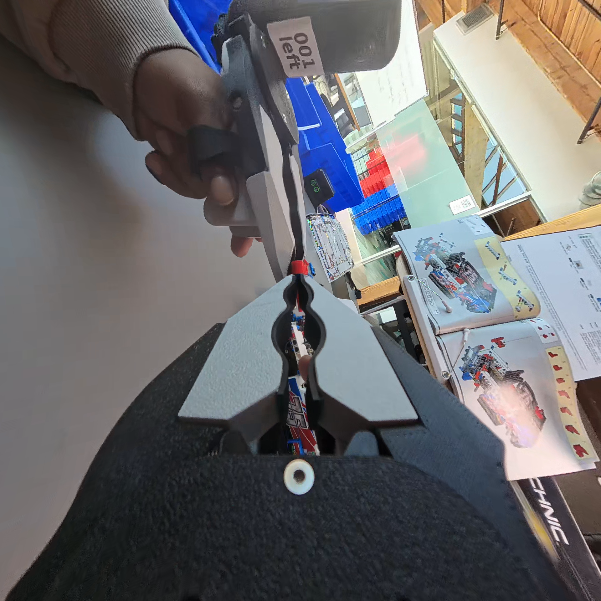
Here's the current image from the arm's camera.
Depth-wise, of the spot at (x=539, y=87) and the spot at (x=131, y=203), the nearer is the spot at (x=131, y=203).
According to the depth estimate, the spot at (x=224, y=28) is 17 centimeters from the camera.
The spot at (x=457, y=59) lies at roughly 429 centimeters from the camera.
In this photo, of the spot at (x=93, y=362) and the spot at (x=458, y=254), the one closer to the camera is the spot at (x=93, y=362).
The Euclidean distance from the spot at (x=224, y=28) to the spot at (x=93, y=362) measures 24 centimeters.
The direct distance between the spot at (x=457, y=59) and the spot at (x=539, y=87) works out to 150 centimeters.
